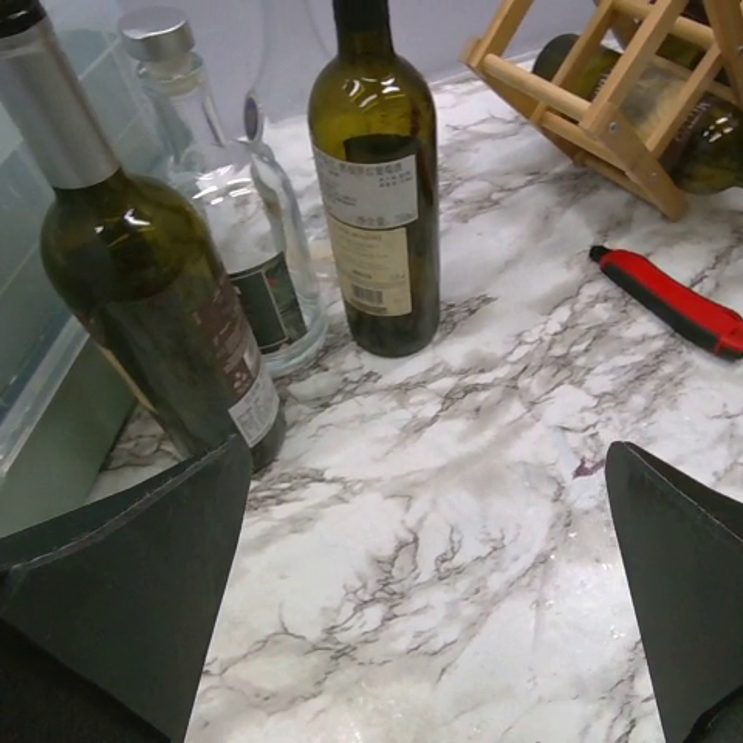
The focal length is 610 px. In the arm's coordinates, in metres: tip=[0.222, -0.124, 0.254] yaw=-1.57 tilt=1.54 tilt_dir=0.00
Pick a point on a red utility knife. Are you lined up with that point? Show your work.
Red utility knife: pixel (675, 302)
Where the gripper would land if it went straight down: (442, 677)
Error right in the image ≈ 0.184 m
Error up in the image ≈ 0.269 m
Image right, in the arm's axes = (cos(yaw), sin(yaw)) = (cos(-1.57), sin(-1.57)) = (0.001, -1.000)
Image up, in the arm's axes = (-sin(yaw), cos(yaw)) = (1.000, 0.001)
Move = error right × image right + error up × image up = 0.184 × (0.001, -1.000) + 0.269 × (1.000, 0.001) = (0.269, -0.184) m
Goal = tip + move = (0.222, -0.124) + (0.269, -0.184) = (0.491, -0.308) m
Length of the move = √(0.269² + (-0.184)²) = 0.326 m
Lined up (within 0.02 m)? 0.326 ≥ 0.02, so no
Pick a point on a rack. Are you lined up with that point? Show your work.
Rack: pixel (619, 93)
Where the gripper would land if it went straight down: (442, 677)
Error right in the image ≈ 0.110 m
Error up in the image ≈ 0.296 m
Image right, in the arm's axes = (cos(yaw), sin(yaw)) = (cos(-1.57), sin(-1.57)) = (0.001, -1.000)
Image up, in the arm's axes = (-sin(yaw), cos(yaw)) = (1.000, 0.001)
Move = error right × image right + error up × image up = 0.110 × (0.001, -1.000) + 0.296 × (1.000, 0.001) = (0.296, -0.110) m
Goal = tip + move = (0.222, -0.124) + (0.296, -0.110) = (0.518, -0.234) m
Length of the move = √(0.296² + (-0.110)²) = 0.316 m
Lined up (within 0.02 m)? 0.316 ≥ 0.02, so no
